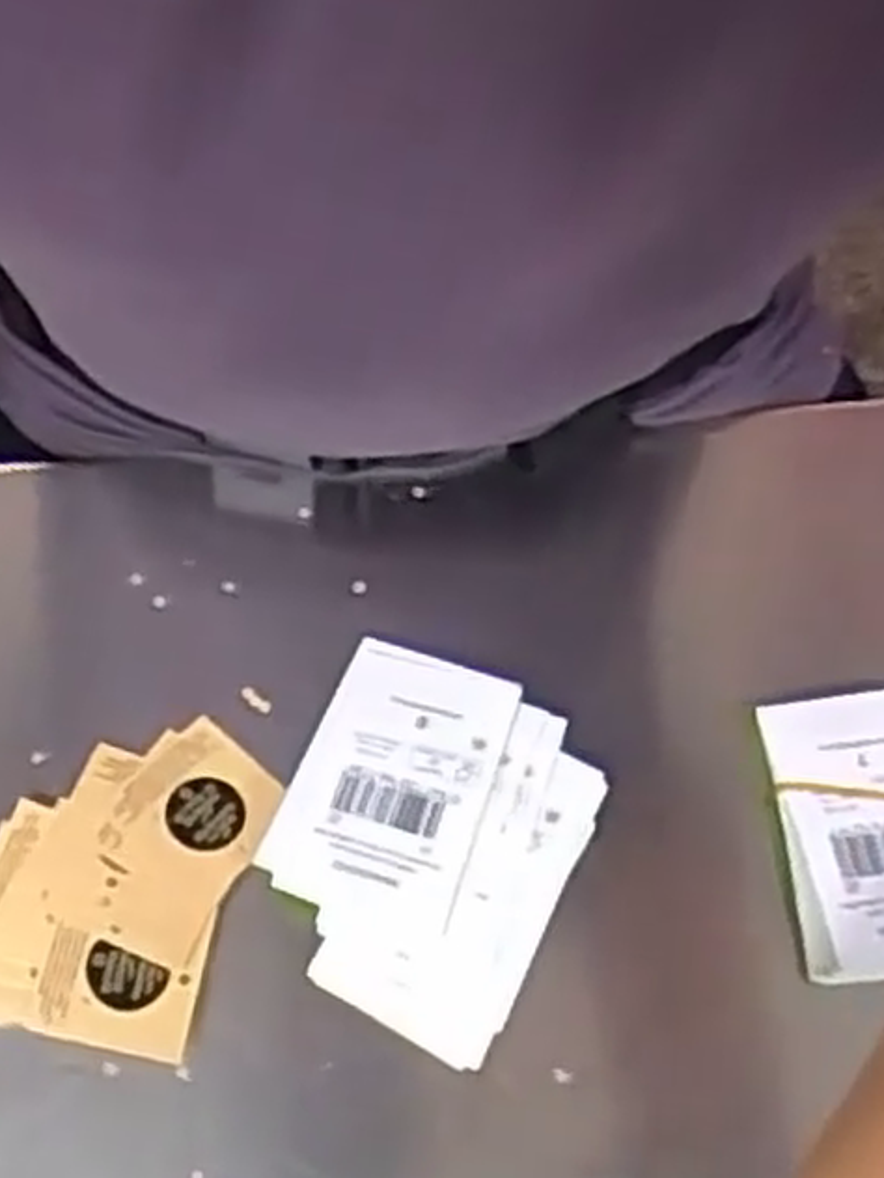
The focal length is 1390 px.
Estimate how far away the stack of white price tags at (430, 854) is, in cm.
39.1
